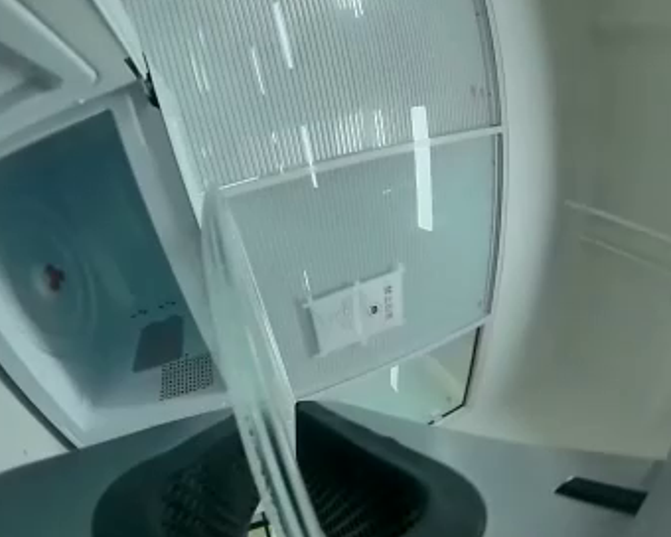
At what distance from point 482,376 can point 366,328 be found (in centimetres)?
134.1

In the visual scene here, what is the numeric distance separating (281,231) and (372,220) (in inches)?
14.84

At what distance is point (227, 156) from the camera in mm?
860

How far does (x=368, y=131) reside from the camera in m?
1.044

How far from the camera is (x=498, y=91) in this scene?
1.246 metres

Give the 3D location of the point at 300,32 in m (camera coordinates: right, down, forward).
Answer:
(-0.082, -0.764, 0.807)

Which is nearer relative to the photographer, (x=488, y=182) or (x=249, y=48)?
(x=249, y=48)

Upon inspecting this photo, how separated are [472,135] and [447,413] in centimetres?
197.4

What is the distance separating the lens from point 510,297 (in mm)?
1914

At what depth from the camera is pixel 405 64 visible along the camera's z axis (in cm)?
100.9

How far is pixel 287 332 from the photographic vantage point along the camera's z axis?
3.980 ft

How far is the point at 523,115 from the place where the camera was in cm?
139.8

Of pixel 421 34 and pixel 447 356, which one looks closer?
pixel 421 34

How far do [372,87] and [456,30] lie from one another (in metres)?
0.533

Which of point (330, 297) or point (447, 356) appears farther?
point (447, 356)

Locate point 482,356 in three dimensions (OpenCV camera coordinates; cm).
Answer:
(105.0, 61.4, 203.9)

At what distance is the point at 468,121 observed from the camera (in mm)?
1240

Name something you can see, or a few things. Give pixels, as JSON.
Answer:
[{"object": "plate", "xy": [245, 332]}]
